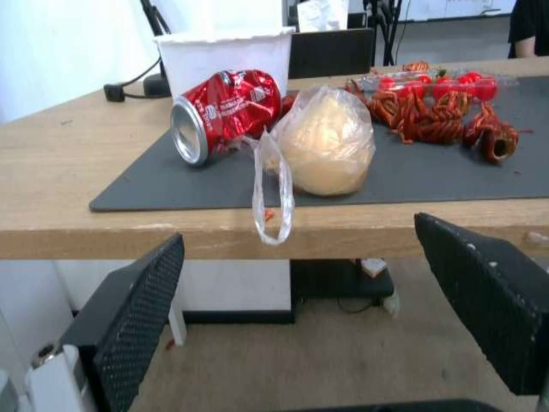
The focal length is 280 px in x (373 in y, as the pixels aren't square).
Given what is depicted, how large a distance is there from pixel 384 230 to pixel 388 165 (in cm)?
9.8

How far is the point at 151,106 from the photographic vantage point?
586 mm

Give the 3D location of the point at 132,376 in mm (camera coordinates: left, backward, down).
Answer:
(42, -80, 37)

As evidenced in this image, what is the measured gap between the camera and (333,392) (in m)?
0.952

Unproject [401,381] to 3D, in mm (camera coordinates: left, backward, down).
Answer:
(-439, -964, 456)

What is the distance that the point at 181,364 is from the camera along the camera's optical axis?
3.472 feet

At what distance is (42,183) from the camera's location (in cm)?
32.3

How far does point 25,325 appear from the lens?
997mm

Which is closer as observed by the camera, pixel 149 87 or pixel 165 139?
pixel 165 139

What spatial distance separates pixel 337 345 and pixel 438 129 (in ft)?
2.976

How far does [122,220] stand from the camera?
25.0 centimetres

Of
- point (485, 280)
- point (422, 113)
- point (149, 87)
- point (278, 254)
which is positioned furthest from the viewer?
point (149, 87)

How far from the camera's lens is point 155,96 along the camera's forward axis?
63.5cm

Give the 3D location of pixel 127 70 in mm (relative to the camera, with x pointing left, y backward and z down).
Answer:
(450, -837, -311)

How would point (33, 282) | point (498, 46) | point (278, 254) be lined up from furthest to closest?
point (498, 46) → point (33, 282) → point (278, 254)

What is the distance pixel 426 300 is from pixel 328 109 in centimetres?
122.9

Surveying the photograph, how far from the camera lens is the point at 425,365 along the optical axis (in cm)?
100.0

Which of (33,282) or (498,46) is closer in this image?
(33,282)

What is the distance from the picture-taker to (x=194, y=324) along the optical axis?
119.3 centimetres

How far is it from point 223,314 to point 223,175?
3.200ft

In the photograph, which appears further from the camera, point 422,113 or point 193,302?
point 193,302

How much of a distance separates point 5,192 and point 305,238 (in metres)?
0.343

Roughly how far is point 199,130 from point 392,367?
3.313 ft
